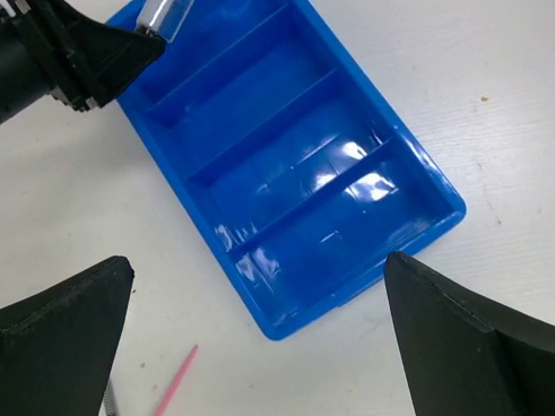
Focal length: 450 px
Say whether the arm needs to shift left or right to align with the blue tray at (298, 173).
right
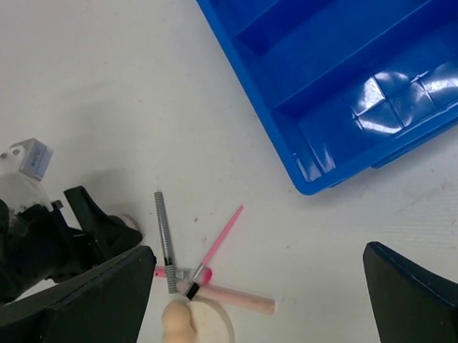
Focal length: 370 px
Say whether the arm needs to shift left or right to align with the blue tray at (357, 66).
right
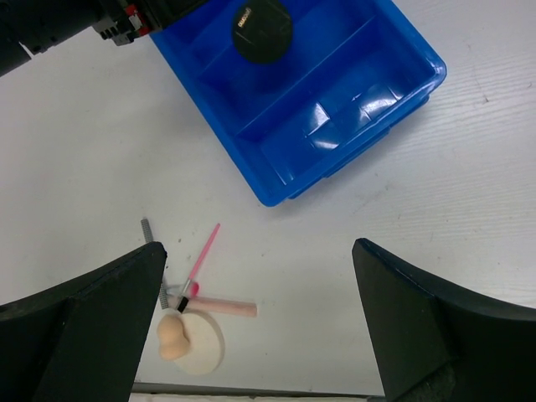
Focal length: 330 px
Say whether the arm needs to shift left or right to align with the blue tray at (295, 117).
right
